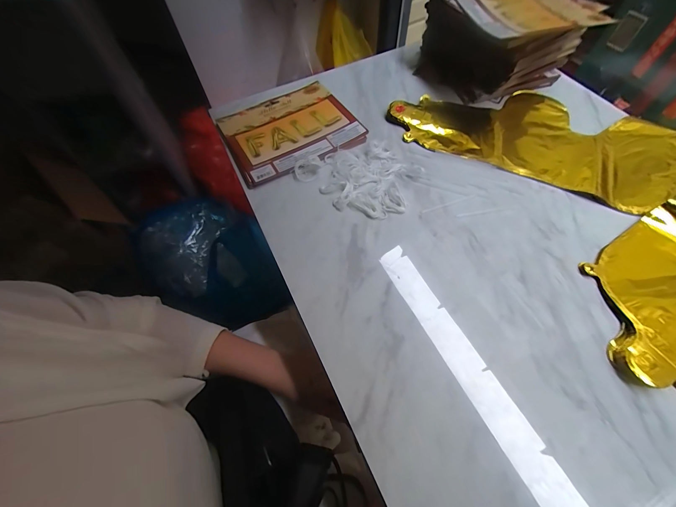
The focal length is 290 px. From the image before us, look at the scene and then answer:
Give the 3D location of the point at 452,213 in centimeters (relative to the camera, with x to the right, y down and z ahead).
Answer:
(15.2, -5.3, 38.3)

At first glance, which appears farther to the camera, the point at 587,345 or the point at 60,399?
the point at 587,345

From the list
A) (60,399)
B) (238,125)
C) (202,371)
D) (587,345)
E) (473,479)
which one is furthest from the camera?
(238,125)

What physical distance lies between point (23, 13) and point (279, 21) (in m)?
0.625

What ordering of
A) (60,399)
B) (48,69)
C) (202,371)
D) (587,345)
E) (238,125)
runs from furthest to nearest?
(48,69), (238,125), (202,371), (587,345), (60,399)

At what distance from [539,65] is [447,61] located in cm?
14.4

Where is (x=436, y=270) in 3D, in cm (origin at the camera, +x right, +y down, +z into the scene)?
(11.7, 2.0, 34.3)

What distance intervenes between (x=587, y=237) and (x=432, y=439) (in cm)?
30.6

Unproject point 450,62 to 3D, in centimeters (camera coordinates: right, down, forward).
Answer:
(19.6, -33.2, 50.3)

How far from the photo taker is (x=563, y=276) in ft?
1.109

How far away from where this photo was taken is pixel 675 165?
0.400 meters

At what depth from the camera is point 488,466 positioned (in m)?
0.251

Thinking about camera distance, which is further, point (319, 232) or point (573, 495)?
point (319, 232)

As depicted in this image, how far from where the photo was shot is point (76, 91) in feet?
2.719

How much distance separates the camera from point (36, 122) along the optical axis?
2.755ft

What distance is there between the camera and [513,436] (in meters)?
0.263

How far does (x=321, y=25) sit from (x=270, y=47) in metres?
0.186

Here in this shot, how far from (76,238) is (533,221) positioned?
1002 millimetres

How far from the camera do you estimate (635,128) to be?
1.414 ft

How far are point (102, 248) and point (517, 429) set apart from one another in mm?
965

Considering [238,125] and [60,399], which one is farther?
[238,125]

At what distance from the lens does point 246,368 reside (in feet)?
1.340

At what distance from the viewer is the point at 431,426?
0.267 meters
